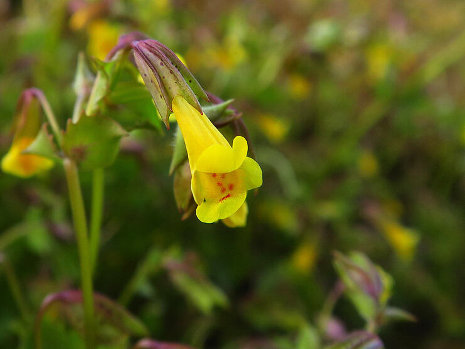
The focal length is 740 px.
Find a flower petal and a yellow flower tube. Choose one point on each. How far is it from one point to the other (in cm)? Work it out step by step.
Flower petal: pixel (223, 157), depth ≈ 6.7 cm
Yellow flower tube: pixel (214, 165), depth ≈ 6.7 cm
Difference across the image ≈ 0.1 cm
Depth difference = 6.7 − 6.7 = 0.0 cm
Total distance = √(difference across the image² + depth difference²) = √(0.1² + 0.0²) = 0.1 cm
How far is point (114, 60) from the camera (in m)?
0.08
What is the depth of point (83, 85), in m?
0.08
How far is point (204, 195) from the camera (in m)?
0.07
